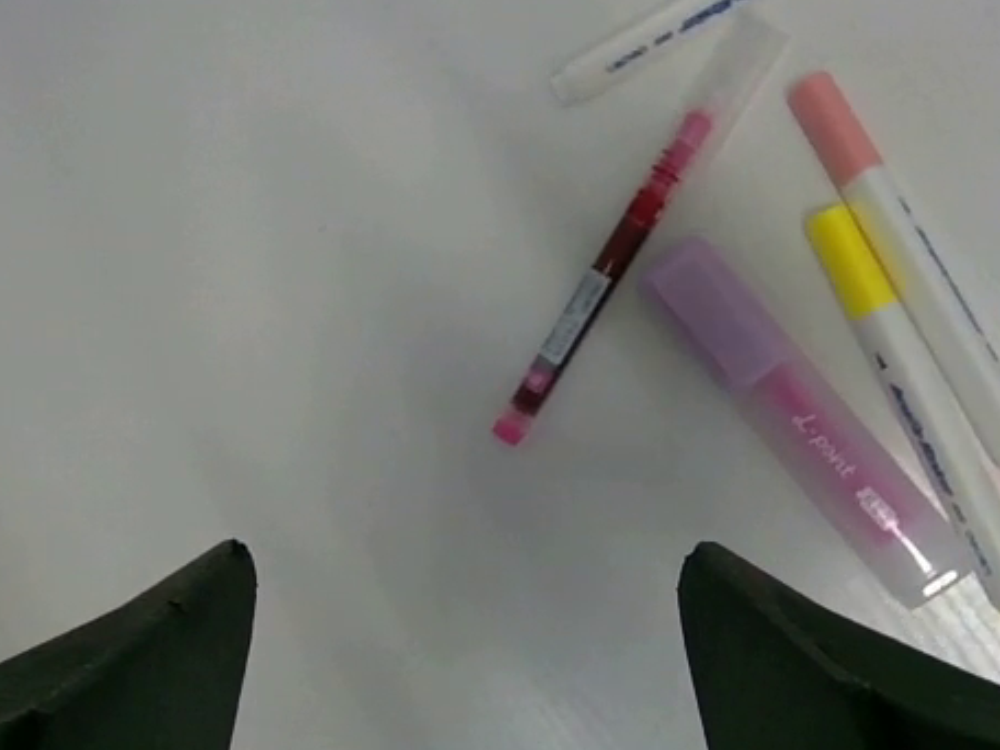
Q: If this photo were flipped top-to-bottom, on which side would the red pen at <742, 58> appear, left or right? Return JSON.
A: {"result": "right"}
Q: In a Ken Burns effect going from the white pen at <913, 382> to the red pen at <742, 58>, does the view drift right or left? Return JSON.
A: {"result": "left"}
